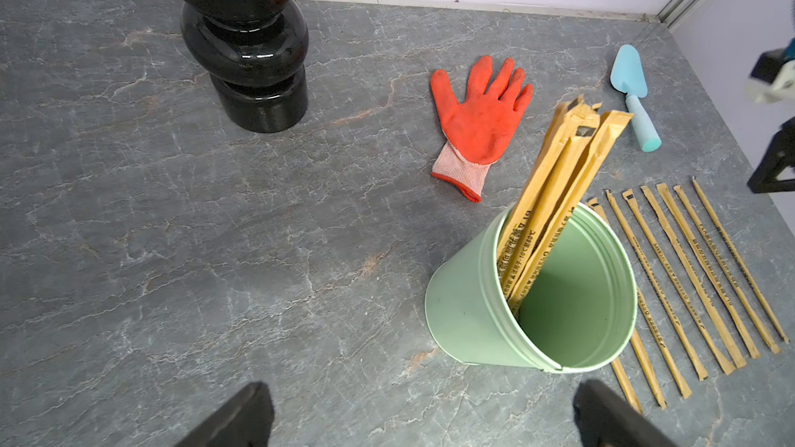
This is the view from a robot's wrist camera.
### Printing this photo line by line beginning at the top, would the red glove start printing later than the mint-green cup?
No

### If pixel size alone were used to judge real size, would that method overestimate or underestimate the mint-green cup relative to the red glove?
Overestimate

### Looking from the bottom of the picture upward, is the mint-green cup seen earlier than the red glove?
Yes

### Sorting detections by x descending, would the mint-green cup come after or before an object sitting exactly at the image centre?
Before

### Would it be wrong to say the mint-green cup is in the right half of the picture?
No

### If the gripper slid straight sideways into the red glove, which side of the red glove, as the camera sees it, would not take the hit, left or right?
Right

